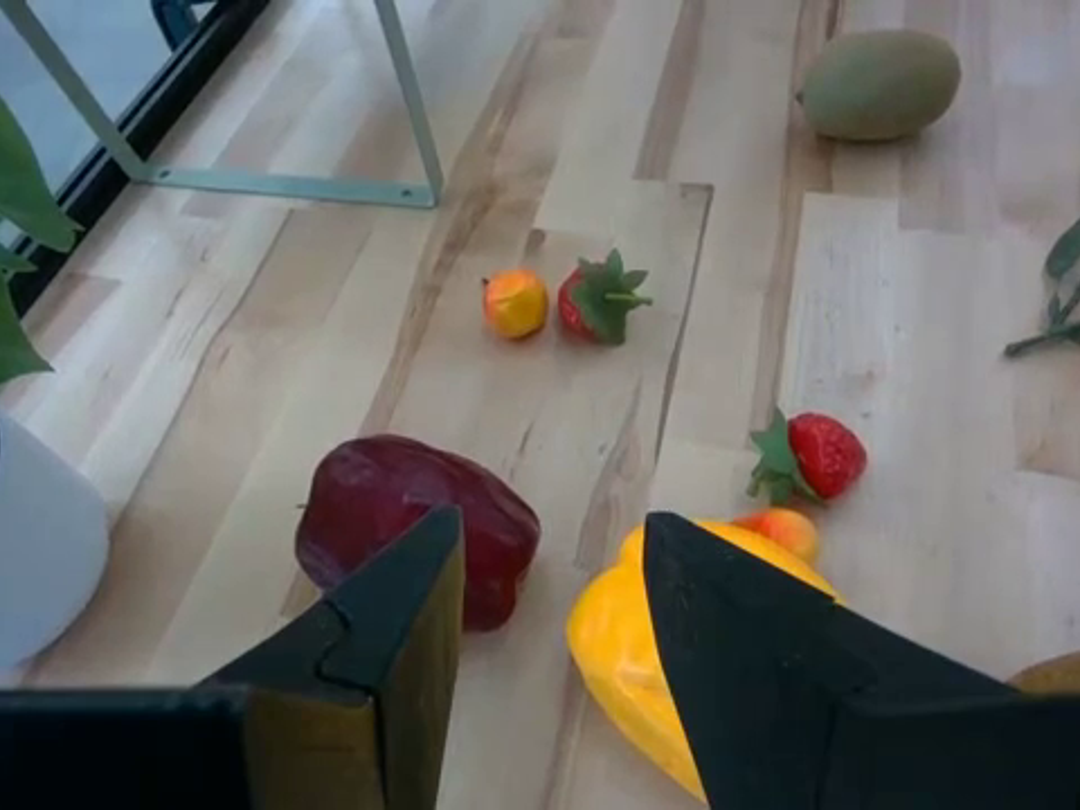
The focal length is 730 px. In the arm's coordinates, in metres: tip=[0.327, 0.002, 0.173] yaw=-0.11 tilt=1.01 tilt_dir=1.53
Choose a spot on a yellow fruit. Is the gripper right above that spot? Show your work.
Yellow fruit: pixel (619, 637)
Spot straight below the gripper: (578, 772)
Gap right in the image ≈ 0.015 m
Gap up in the image ≈ 0.023 m
Image right, in the arm's axes = (cos(yaw), sin(yaw)) = (cos(-0.11), sin(-0.11)) = (0.994, -0.110)
Image up, in the arm's axes = (-sin(yaw), cos(yaw)) = (0.110, 0.994)
Move = gap right × image right + gap up × image up = 0.015 × (0.994, -0.110) + 0.023 × (0.110, 0.994) = (0.017, 0.021) m
Goal = tip + move = (0.327, 0.002) + (0.017, 0.021) = (0.344, 0.023) m
Distance to move = √(0.017² + 0.021²) = 0.027 m
Lined up (within 0.02 m)? 0.027 ≥ 0.02, so no
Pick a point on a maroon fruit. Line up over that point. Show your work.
Maroon fruit: pixel (381, 498)
Spot straight below the gripper: (578, 772)
Gap right in the image ≈ -0.058 m
Gap up in the image ≈ 0.072 m
Image right, in the arm's axes = (cos(yaw), sin(yaw)) = (cos(-0.11), sin(-0.11)) = (0.994, -0.110)
Image up, in the arm's axes = (-sin(yaw), cos(yaw)) = (0.110, 0.994)
Move = gap right × image right + gap up × image up = -0.058 × (0.994, -0.110) + 0.072 × (0.110, 0.994) = (-0.050, 0.078) m
Goal = tip + move = (0.327, 0.002) + (-0.050, 0.078) = (0.277, 0.080) m
Distance to move = √((-0.050)² + 0.078²) = 0.093 m
Lined up to begin with (within 0.02 m)? 0.093 ≥ 0.02, so no
